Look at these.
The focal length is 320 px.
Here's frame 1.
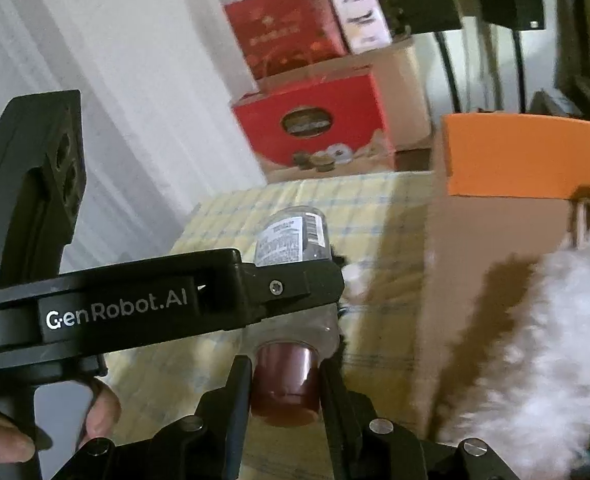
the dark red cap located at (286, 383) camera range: 10.5 cm
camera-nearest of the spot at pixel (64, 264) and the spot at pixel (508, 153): the spot at pixel (508, 153)
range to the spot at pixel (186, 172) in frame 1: 49.6 cm
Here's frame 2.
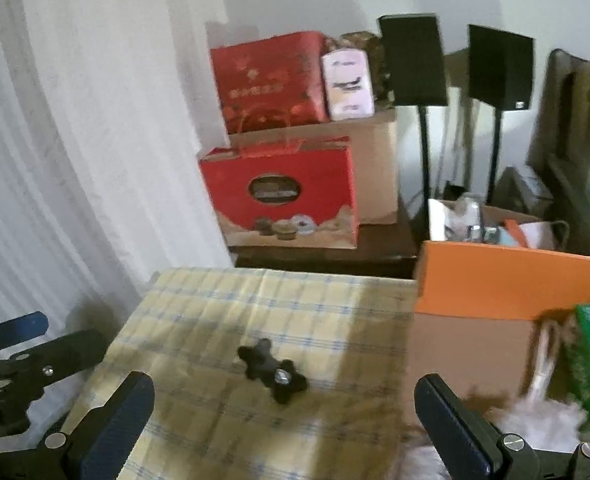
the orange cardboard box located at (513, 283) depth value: 25.8 cm
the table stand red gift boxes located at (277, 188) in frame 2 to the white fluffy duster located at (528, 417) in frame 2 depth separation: 50.9 cm
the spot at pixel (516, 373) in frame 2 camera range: 23.1 cm
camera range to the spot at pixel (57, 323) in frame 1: 5.3 cm
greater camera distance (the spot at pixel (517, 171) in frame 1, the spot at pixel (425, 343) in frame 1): the spot at pixel (517, 171) in frame 1
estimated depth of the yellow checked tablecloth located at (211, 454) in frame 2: 22.5 cm
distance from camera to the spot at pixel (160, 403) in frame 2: 27.4 cm
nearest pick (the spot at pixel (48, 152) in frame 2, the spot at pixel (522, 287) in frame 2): the spot at pixel (522, 287) in frame 2
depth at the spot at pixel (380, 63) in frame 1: 58.7 cm
